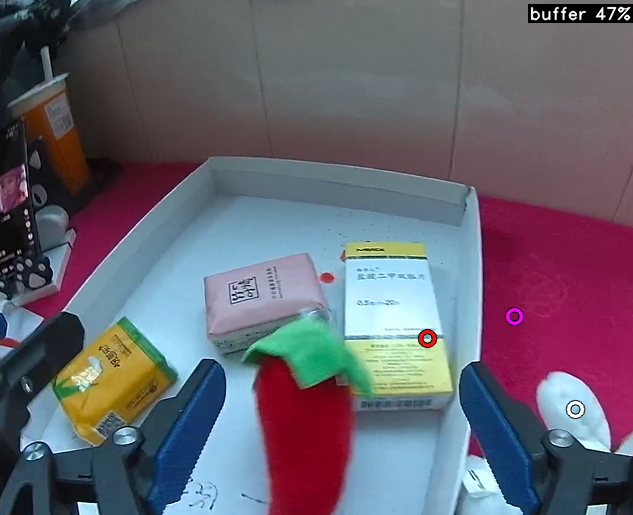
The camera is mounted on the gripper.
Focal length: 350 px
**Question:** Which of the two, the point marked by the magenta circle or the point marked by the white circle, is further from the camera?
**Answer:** The point marked by the magenta circle.

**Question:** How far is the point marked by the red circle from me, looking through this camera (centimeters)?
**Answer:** 17.8 cm.

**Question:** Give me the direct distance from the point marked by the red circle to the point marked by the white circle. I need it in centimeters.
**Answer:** 8.7 cm.

